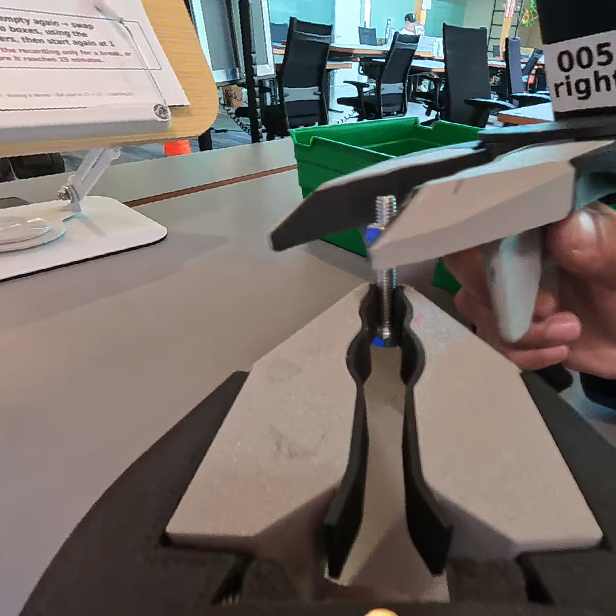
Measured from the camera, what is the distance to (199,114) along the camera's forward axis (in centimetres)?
43.4

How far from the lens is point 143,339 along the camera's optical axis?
12.78 inches

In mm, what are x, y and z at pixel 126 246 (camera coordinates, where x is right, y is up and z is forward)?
(-158, 55, 450)

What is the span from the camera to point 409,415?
0.08 meters

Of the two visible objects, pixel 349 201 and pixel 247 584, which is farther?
pixel 349 201

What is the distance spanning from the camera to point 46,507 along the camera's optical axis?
213mm

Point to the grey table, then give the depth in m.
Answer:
(56, 372), 0.296 m

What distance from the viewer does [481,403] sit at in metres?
0.08

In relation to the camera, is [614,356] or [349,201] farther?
[614,356]

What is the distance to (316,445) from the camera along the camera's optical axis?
3.08 inches

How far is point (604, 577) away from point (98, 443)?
0.24m

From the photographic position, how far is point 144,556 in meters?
0.07

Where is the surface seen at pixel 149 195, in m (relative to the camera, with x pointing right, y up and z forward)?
(-0.182, 0.134, 0.593)

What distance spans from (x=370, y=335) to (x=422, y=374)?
0.04m

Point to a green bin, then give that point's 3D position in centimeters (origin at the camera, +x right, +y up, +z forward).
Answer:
[356,153], at (4.5, 13.1, 38.7)

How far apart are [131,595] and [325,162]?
1.315ft

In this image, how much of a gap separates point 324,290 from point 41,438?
212mm

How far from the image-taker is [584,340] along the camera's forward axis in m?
0.20
